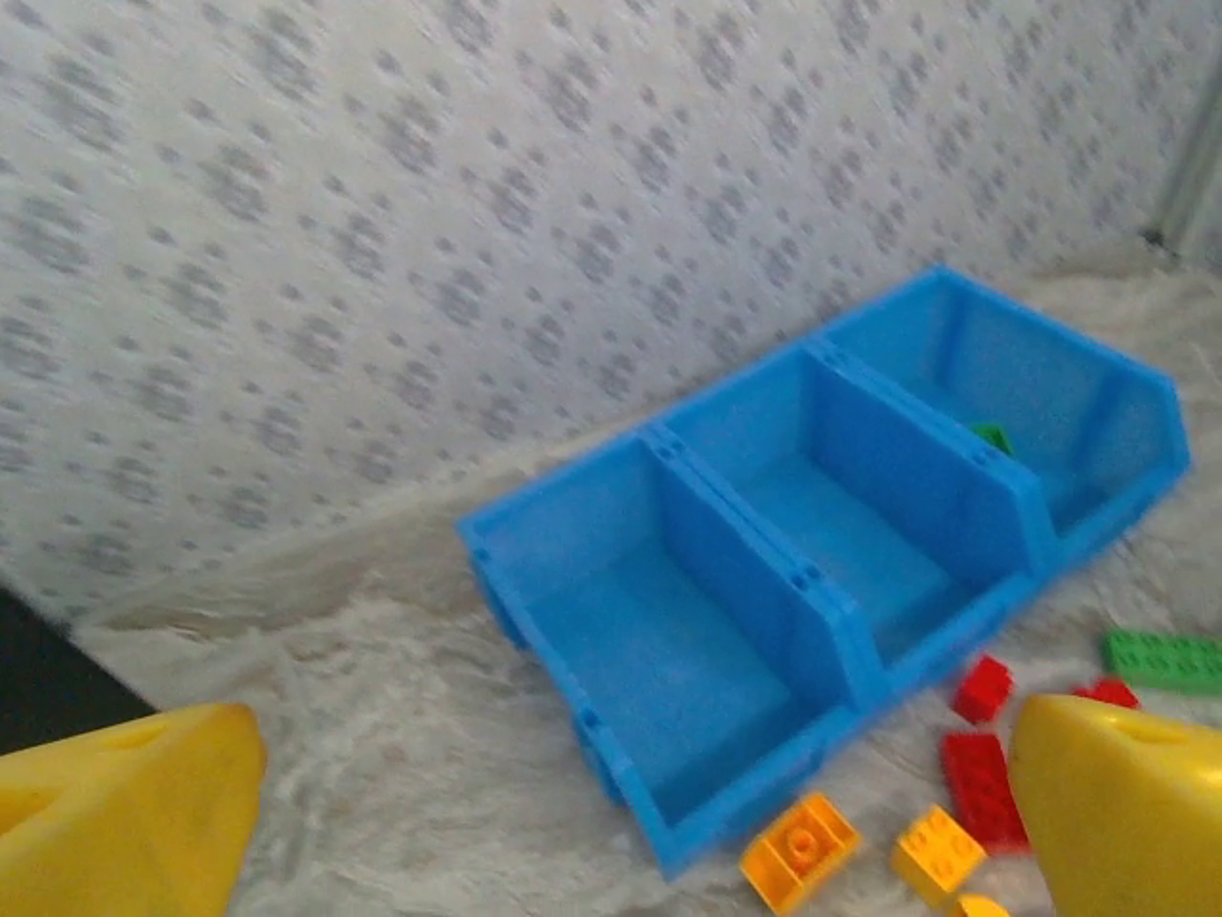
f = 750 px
Q: Need depth of the square yellow brick at <936, 854> from the camera. (in centimetres) Number only.
A: 39.1
Q: Edge to edge, how wide is the blue bin at <791, 553> in centimetres? Number only.
A: 25.0
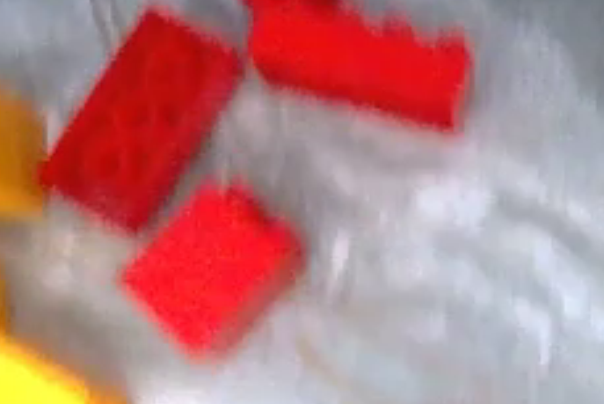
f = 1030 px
Q: Need depth of the red lego at <120, 162> from the camera. (in centimetres) Number only.
A: 30.4
Q: Edge to edge, how wide is the red lego at <120, 162> in centimetres? Number only.
A: 3.6
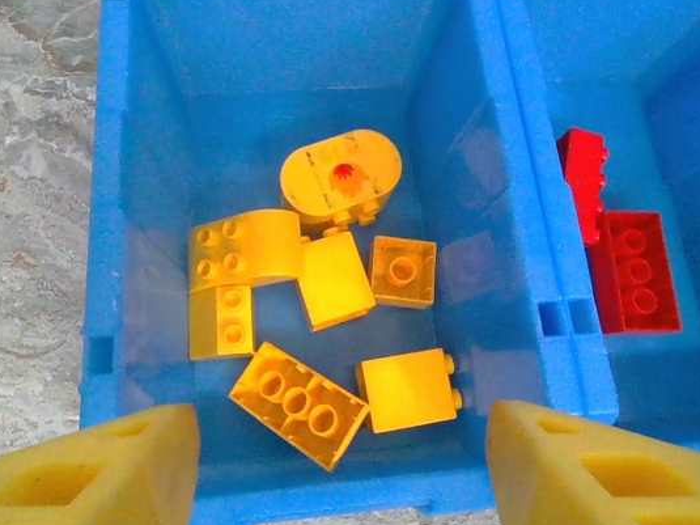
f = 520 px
Q: Need depth of the blue bin at <267, 39> from the camera. (in centimetres) Number only.
A: 26.1
Q: Edge to edge, how wide is the square yellow brick at <336, 295> in centimetres? Number only.
A: 3.2
